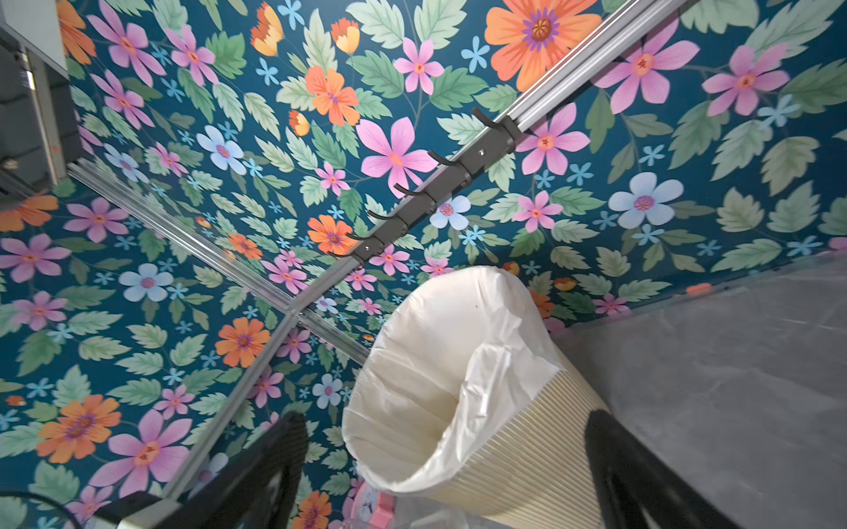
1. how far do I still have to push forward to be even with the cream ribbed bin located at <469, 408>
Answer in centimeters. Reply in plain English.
Close to 11.4 cm.
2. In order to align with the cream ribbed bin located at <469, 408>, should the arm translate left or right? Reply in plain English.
Hmm, right.
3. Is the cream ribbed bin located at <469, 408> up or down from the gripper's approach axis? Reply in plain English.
Shift down.
